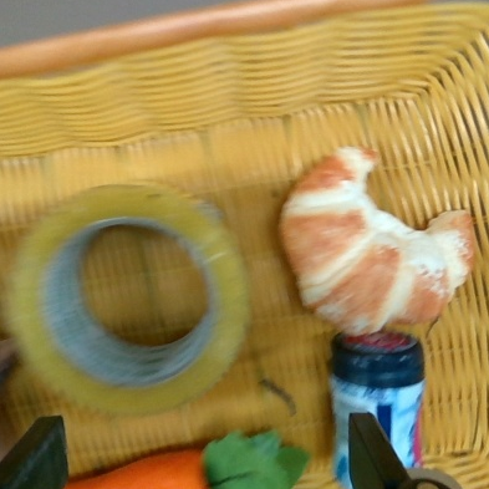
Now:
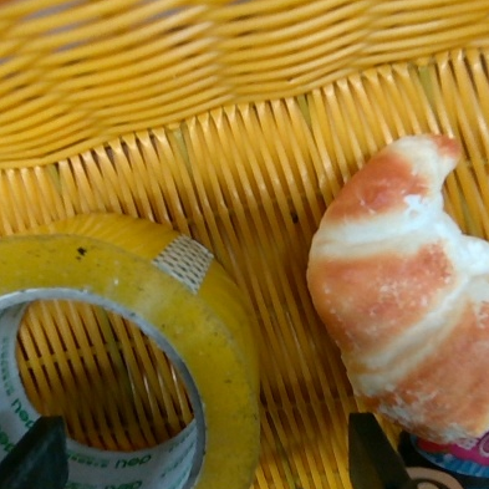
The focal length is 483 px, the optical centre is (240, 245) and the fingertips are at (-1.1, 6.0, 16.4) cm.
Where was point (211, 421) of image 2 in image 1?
[219, 305]
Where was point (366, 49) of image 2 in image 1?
[325, 92]
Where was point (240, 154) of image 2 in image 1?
[242, 150]
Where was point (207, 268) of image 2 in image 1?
[220, 219]
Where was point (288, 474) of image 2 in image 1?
[257, 370]
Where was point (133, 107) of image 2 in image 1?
[178, 115]
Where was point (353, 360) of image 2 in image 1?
[306, 280]
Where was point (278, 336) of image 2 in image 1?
[259, 271]
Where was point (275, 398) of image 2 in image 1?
[253, 315]
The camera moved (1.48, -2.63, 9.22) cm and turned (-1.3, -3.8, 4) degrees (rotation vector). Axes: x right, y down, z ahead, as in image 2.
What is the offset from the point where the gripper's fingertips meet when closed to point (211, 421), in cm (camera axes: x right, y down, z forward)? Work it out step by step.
In image 1: (219, 305)
Lens distortion: small
With the camera's turn undone = (219, 305) rotated by (1.3, 3.8, -4) degrees = (255, 294)
Parallax in y = 294 − 421 = -127 px
Pixels from centre = 294 − 245 = 49 px
Depth = (focal length × move down − pixels from centre × move ahead) ÷ parallax = (483 × (-2.63) − 49 × 9.22) ÷ (-127) = (-1270.29 − 451.78) ÷ (-127) = -1722.07 ÷ (-127) = 13.6 cm
Right of the camera = (x − centre x) × depth ÷ focal length = (211 − 240) × 13.6 ÷ 483 = -0.8 cm
Down from the camera = (y − centre y) × depth ÷ focal length = (421 − 245) × 13.6 ÷ 483 = 5.0 cm
Offset = (right, down, depth) − fingertips = (-0.8, 5.0, 13.6) − (-1.1, 6.0, 16.4) = (0.3, -1.0, -2.8) cm
Would the fingertips close on that exact spot? maybe
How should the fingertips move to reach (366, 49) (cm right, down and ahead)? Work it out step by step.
In image 1: (325, 92)
Lens distortion: small
With the camera's turn undone = (325, 92) rotated by (1.3, 3.8, -4) degrees = (348, 71)
Parallax in y = 71 − 49 = 22 px
Pixels from centre = 71 − 245 = -174 px
Depth = (focal length × move down − pixels from centre × move ahead) ÷ parallax = (483 × (-2.63) − (-174) × 9.22) ÷ 22 = (-1270.29 − (-1604.28)) ÷ 22 = 333.99 ÷ 22 = 15.2 cm
Right of the camera = (x − centre x) × depth ÷ focal length = (366 − 240) × 15.2 ÷ 483 = 4.0 cm
Down from the camera = (y − centre y) × depth ÷ focal length = (49 − 245) × 15.2 ÷ 483 = -6.2 cm
Offset = (right, down, depth) − fingertips = (4.0, -6.2, 15.2) − (-1.1, 6.0, 16.4) = (5.1, -12.2, -1.2) cm
Would the fingertips close on that exact spot? no
